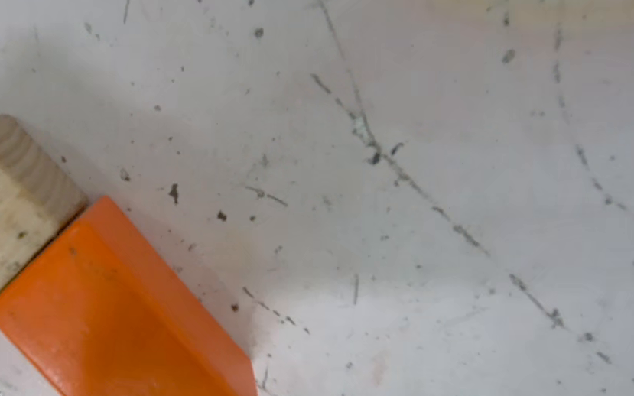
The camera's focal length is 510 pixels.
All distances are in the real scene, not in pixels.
[INFO] the spot at pixel (421, 152) to the spot at pixel (248, 335) straight line: 63 millimeters
[INFO] real distance the spot at pixel (212, 22) to the spot at pixel (489, 155): 76 millimeters
[INFO] the spot at pixel (412, 392) depth: 154 millimeters
[INFO] deeper object, the spot at pixel (212, 22) vs the spot at pixel (297, 369): The spot at pixel (297, 369)
[INFO] nearest pick (the spot at pixel (22, 287), the spot at pixel (489, 155)): The spot at pixel (22, 287)
[INFO] the spot at pixel (421, 152) camera distance: 142 millimeters
